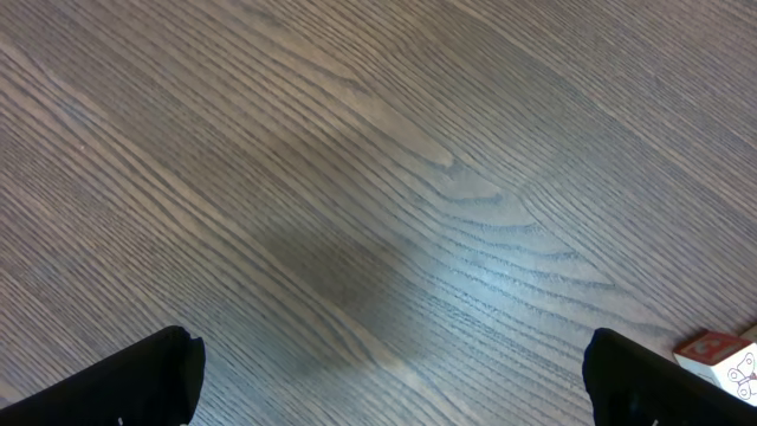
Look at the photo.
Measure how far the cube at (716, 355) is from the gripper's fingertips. Estimated at 24.3 centimetres.
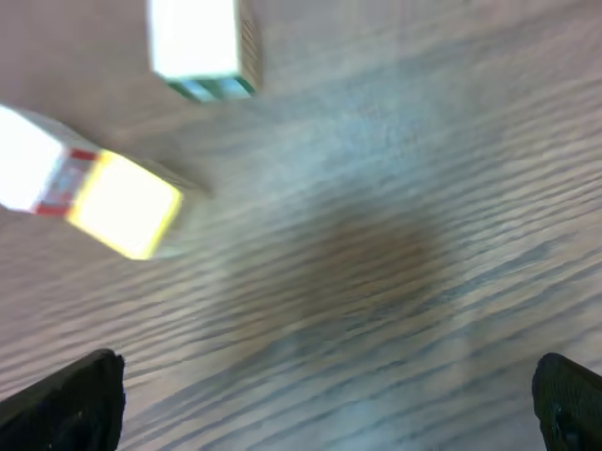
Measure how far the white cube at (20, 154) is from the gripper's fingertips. Estimated at 14.1 centimetres.
